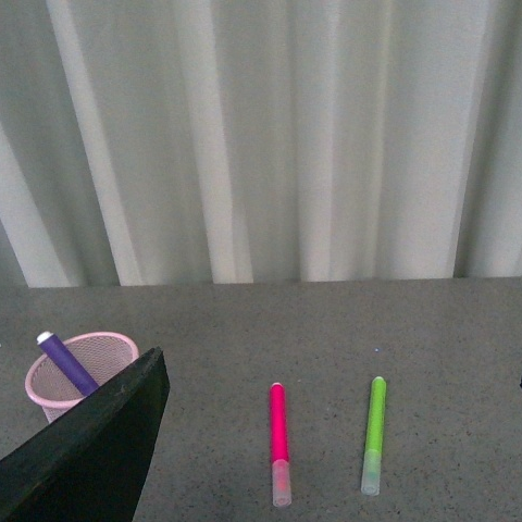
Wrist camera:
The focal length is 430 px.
After a 180-degree roll of the camera about its lens axis, is the pink pen at column 278, row 434 pictured to the left or right of the purple pen at column 49, row 343?
1) left
2) right

1

If this photo were flipped left to right, would the pink pen at column 278, row 434 appear to the left or right of the purple pen at column 49, row 343?
1) left
2) right

1

